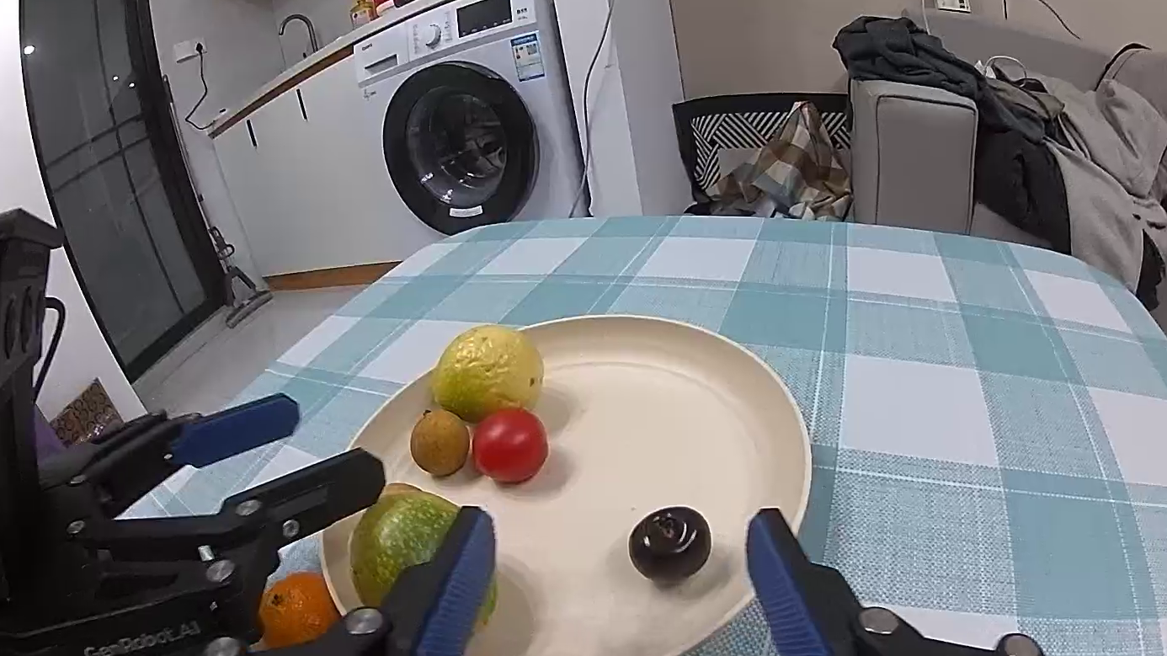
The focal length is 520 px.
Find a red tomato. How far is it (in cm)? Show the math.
Pixel: (509, 448)
Edges: (472, 445), (547, 445)
Size in pixels = 547 - 472 = 75 px
Real size ≈ 3.2 cm
Distance = focal length × real size / size in pixels = 520 × 3.2 / 75 = 22.2 cm
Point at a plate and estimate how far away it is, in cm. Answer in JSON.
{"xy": [654, 413], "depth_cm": 23.6}
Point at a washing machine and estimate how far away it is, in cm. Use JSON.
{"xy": [453, 120], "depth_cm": 128.9}
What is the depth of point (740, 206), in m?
1.46
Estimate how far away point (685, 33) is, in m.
1.30
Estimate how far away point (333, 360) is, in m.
0.35
